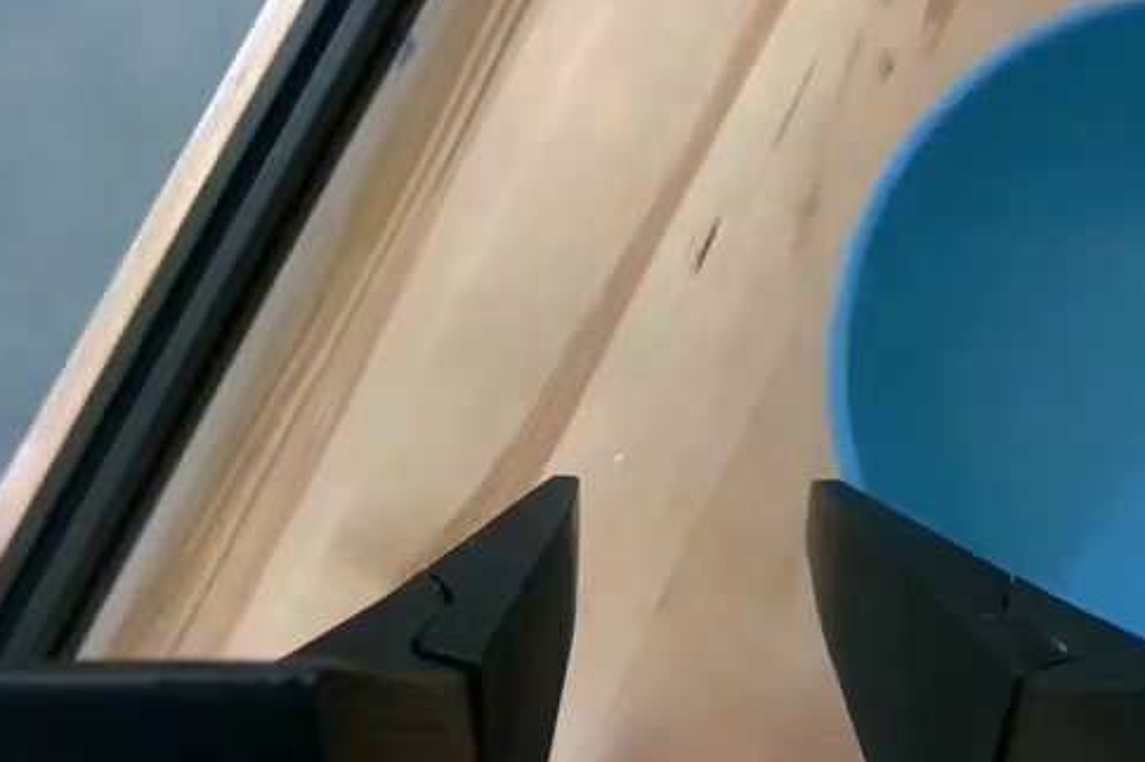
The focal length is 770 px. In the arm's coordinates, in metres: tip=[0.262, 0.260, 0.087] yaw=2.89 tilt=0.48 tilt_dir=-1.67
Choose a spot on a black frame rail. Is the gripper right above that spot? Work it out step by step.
Black frame rail: pixel (234, 307)
Where the gripper would land: (706, 501)
Gap right in the picture ~ -0.132 m
Gap up in the picture ~ 0.054 m
Picture right, in the arm's axes = (cos(yaw), sin(yaw)) = (cos(2.89), sin(2.89)) = (-0.969, 0.249)
Picture up, in the arm's axes = (-sin(yaw), cos(yaw)) = (-0.249, -0.969)
Move = gap right * picture right + gap up * picture up = -0.132 * (-0.969, 0.249) + 0.054 * (-0.249, -0.969) = (0.114, -0.085) m
Target = tip + move = (0.262, 0.260) + (0.114, -0.085) = (0.376, 0.175) m
Length of the move = sqrt(0.114**2 + (-0.085)**2) = 0.142 m
Lined up (within 0.02 m)? 0.142 >= 0.02, so no
